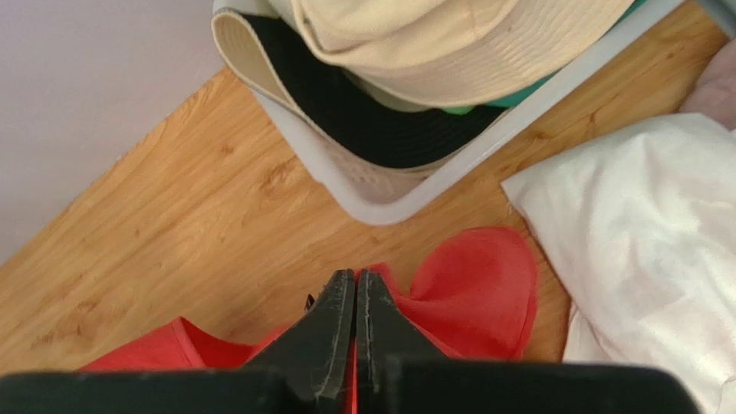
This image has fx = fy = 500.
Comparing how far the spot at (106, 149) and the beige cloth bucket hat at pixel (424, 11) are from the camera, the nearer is the beige cloth bucket hat at pixel (424, 11).
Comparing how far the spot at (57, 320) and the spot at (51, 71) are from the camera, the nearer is the spot at (51, 71).
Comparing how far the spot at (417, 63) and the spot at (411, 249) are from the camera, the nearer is the spot at (417, 63).
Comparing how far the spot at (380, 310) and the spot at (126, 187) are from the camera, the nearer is the spot at (380, 310).
